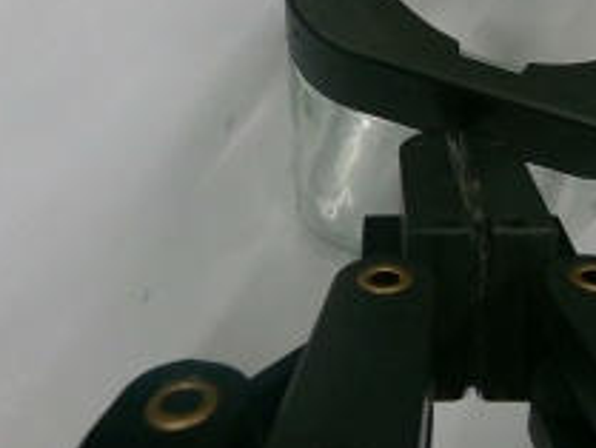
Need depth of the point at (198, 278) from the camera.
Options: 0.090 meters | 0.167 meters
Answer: 0.167 meters
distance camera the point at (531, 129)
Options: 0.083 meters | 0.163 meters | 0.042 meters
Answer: 0.083 meters
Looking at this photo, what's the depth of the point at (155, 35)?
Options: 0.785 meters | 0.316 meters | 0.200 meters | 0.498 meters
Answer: 0.200 meters
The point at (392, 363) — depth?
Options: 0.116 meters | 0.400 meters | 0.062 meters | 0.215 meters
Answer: 0.062 meters
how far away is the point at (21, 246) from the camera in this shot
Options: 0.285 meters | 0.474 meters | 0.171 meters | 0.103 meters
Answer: 0.171 meters
